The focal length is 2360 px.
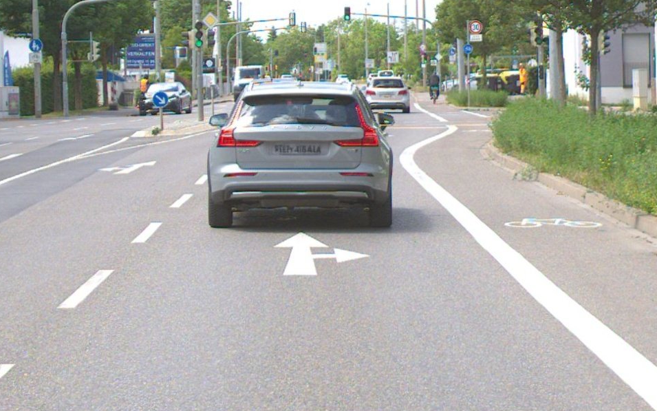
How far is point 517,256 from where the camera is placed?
19.0 metres

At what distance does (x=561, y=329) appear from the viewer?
13.8m

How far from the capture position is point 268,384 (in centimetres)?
1139

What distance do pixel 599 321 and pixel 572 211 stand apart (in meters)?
10.6

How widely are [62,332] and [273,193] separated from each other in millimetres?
8968

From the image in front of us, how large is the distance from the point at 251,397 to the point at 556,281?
6121 millimetres

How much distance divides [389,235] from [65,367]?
9463mm

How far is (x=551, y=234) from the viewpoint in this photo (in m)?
21.7

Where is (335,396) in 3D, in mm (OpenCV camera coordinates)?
(31, 881, 10994)

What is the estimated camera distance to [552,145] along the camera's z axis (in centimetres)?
3831

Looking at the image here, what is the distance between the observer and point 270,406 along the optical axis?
34.9 ft

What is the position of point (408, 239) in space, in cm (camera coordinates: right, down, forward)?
(71, 30, 2089)

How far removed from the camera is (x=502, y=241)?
68.0ft

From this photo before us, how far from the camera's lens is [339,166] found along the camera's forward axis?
22361mm

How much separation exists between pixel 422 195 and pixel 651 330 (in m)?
14.0

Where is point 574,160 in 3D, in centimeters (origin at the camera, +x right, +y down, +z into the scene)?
(349, -63, 3341)

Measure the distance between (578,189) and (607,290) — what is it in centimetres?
1274

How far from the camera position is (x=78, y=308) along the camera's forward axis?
15008 mm
